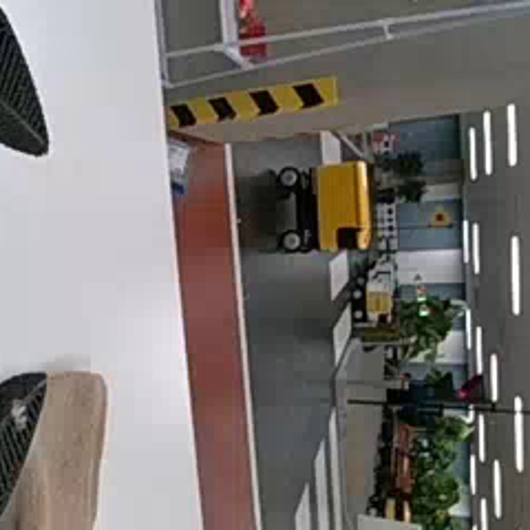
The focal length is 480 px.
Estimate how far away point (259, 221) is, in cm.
373.9
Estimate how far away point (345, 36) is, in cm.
183.8
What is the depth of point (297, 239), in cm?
405.3
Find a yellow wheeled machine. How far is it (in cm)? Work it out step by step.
Pixel: (327, 188)
Endpoints: (322, 167), (325, 251)
Size in pixels = √((325 − 322)² + (251 − 167)²) = 84 px
Physical size ≈ 70.0 cm
Depth = focal length × physical size ÷ size in pixels = 480 × 70.0 ÷ 84 = 400.0 cm
